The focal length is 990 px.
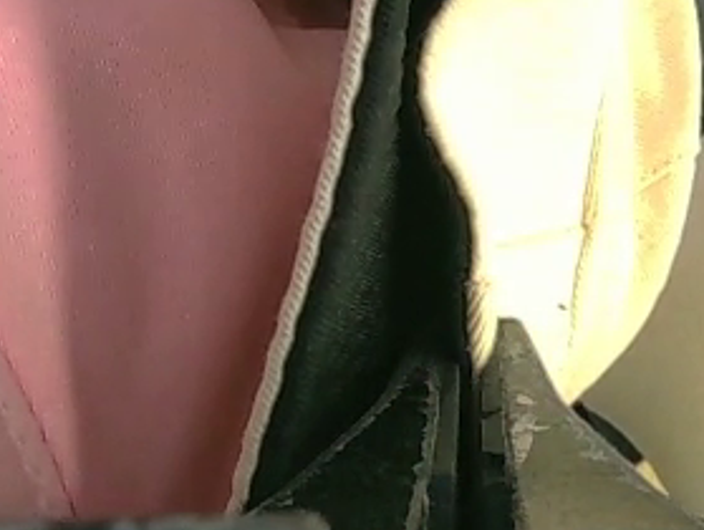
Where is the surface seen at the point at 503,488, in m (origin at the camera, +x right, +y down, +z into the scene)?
(0.013, 0.019, 0.085)

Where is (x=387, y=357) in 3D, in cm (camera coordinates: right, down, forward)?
(0.5, 1.1, 12.5)

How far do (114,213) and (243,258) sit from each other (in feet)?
0.056

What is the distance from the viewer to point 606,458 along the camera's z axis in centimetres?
9.0

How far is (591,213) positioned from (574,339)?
0.022 m

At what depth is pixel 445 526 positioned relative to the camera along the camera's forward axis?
0.248ft

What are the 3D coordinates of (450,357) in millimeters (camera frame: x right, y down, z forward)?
(12, 11, 123)

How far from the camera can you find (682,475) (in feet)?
1.203

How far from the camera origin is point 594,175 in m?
0.151

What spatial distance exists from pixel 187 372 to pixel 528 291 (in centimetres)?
4.8

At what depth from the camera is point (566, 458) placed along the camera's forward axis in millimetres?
89

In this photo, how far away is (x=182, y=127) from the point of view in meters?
0.136

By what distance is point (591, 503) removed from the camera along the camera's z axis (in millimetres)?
79

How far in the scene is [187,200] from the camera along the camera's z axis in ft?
0.437

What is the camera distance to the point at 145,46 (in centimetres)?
13.7

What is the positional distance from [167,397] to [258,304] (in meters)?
0.017

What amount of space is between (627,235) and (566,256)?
21 millimetres
